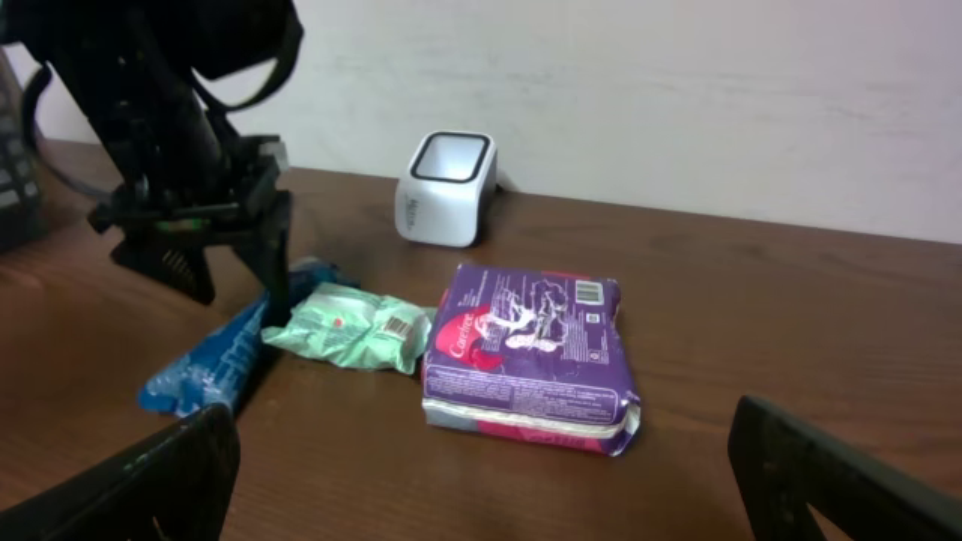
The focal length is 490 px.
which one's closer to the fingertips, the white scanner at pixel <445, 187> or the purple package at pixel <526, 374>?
The purple package.

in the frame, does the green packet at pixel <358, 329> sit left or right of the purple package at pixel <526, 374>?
Left.

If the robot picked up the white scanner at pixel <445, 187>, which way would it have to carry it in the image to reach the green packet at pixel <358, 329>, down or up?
Down.

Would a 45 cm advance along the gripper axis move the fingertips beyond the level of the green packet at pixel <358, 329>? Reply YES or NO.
YES.

